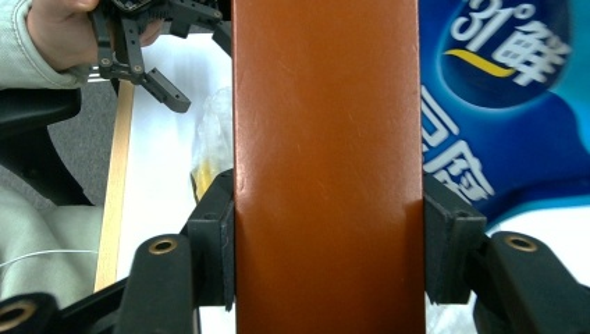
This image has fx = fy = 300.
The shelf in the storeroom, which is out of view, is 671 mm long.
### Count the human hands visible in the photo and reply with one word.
One

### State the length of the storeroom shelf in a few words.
671 mm long

### Which sits closer to the camera, the box seen at (327, 139) or pixel (54, 265), in this frame? Reply in plain English.
That would be the box seen at (327, 139).

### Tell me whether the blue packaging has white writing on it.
Yes, the blue packaging has white writing on it.

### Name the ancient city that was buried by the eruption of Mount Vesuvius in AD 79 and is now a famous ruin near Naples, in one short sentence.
The city was Pompeii.

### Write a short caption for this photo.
Glossy brown block held in black gripper

